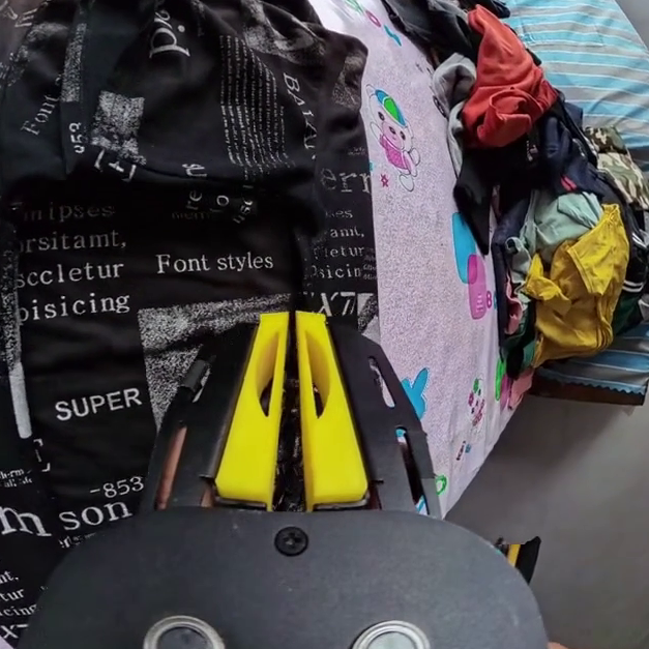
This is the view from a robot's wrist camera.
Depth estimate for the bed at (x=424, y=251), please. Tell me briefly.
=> 35.9 centimetres from the camera.
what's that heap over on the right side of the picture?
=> it's a pile of crumpled clothes in different colors.
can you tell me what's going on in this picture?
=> a black gripper with yellow fingers is held over a bed with black printed fabric laid out on a pale patterned sheet and a pile of colorful clothes off to the right.
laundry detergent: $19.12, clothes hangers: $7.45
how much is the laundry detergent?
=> $19.12
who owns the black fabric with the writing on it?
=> i can't tell who owns it from the photo.
